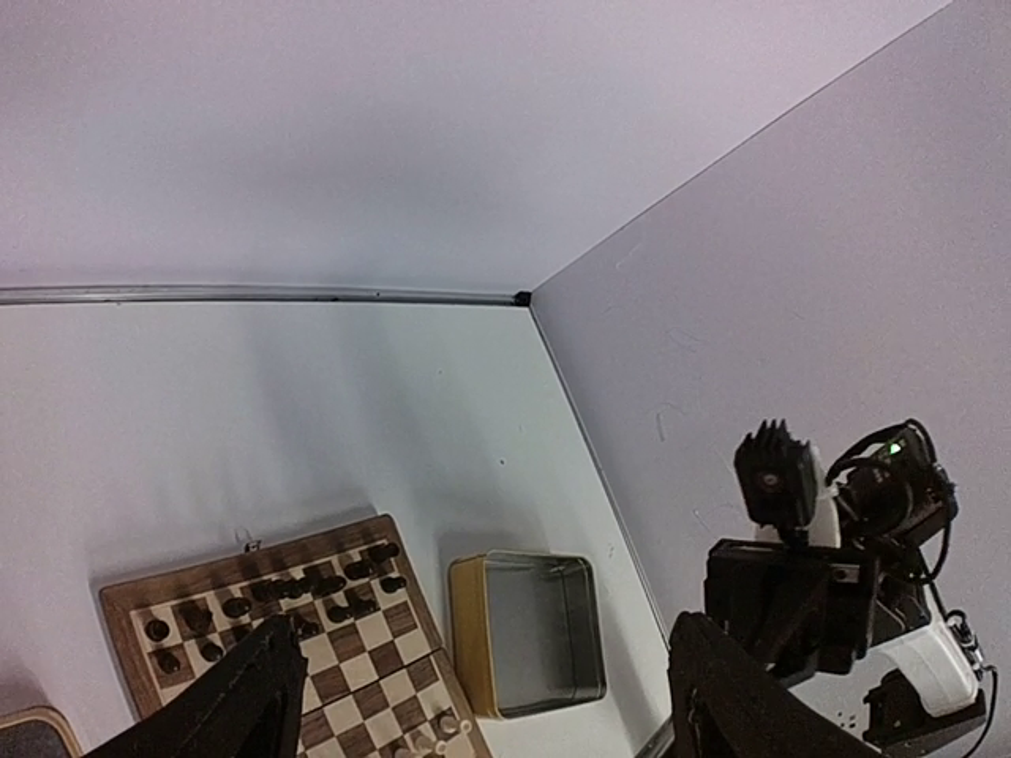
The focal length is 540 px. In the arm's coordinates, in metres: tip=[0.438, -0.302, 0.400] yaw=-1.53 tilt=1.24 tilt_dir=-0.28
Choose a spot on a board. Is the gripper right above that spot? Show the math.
Board: at (384, 695)
Spot straight below the gripper: (155, 668)
Gap right in the picture ≈ 0.202 m
Gap up in the picture ≈ 0.015 m (measured parallel to the ground, though from here the point appears below the landing spot)
Picture right, in the arm's axes = (cos(yaw), sin(yaw)) = (cos(-1.53), sin(-1.53)) = (0.041, -0.999)
Picture up, in the arm's axes = (-sin(yaw), cos(yaw)) = (0.999, 0.041)
Move = gap right · picture right + gap up · picture up = 0.202 · (0.041, -0.999) + 0.015 · (0.999, 0.041) = (0.023, -0.201) m
Target = tip + move = (0.438, -0.302) + (0.023, -0.201) = (0.461, -0.503) m
Length of the move = √(0.023² + (-0.201)²) = 0.202 m
Lined up (within 0.02 m)? 0.202 ≥ 0.02, so no
